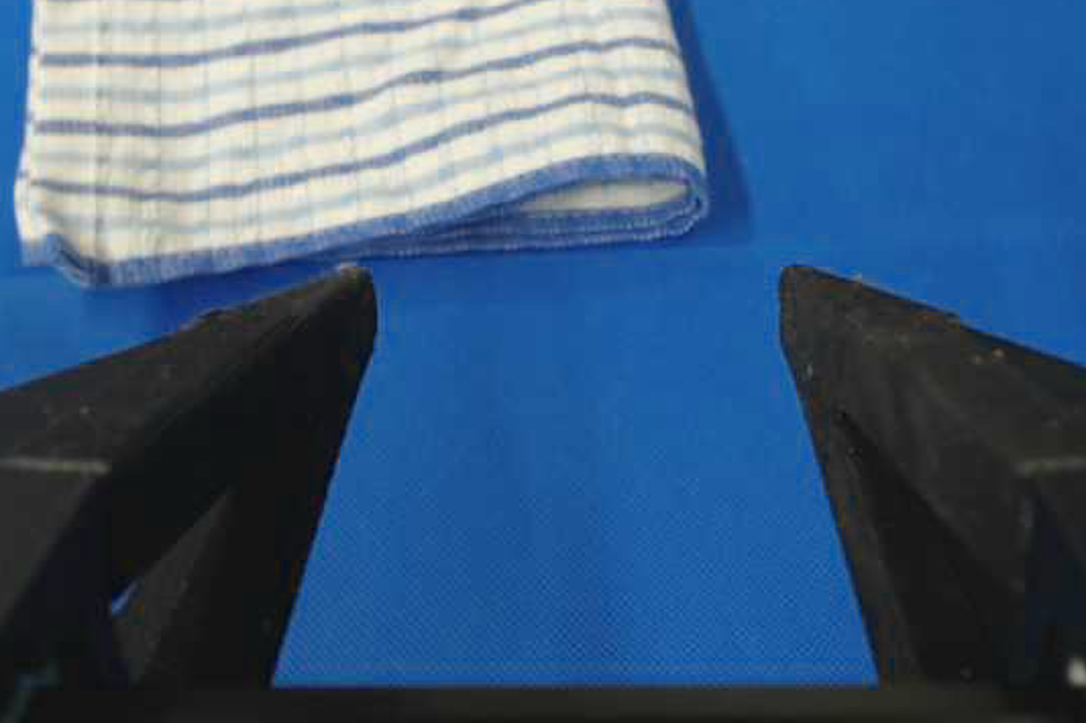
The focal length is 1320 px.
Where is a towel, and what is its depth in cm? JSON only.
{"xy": [359, 74], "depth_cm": 38.1}
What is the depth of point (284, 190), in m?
0.354
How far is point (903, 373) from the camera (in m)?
0.111
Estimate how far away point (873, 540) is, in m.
0.133
